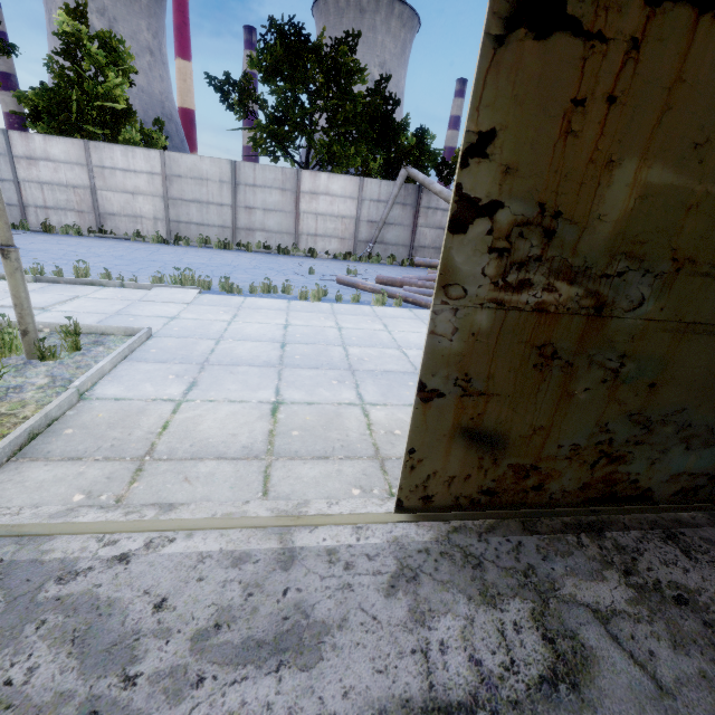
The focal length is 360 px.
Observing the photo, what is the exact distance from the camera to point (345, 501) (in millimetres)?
2764

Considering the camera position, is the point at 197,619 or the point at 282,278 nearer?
the point at 197,619

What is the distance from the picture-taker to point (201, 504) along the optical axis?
2.59 m

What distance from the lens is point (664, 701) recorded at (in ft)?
5.53

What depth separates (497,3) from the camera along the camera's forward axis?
1.52m

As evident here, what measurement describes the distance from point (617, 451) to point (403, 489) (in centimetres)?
162

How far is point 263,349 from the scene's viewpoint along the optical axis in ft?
18.1

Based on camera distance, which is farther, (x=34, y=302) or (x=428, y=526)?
(x=34, y=302)

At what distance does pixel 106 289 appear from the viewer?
25.3ft

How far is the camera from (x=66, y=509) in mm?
2406

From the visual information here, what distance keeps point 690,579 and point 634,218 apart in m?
2.34

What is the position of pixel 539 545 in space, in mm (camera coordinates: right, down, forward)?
(1246, 1292, 2453)

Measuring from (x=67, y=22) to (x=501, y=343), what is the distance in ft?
75.7

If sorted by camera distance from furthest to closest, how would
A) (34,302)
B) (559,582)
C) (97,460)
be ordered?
(34,302)
(97,460)
(559,582)

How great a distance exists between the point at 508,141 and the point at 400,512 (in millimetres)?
2345

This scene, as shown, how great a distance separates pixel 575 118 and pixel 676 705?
9.26 feet

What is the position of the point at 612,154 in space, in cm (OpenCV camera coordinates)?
(130, -104, 183)

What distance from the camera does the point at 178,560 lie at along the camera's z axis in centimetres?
208

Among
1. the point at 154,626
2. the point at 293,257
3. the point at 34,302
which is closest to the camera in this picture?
the point at 154,626

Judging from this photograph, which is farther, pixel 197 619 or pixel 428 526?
pixel 428 526

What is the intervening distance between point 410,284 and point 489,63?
9.98 meters

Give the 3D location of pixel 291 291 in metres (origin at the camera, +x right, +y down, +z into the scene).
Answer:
(-1.78, -1.78, 9.59)

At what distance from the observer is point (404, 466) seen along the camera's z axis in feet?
7.89
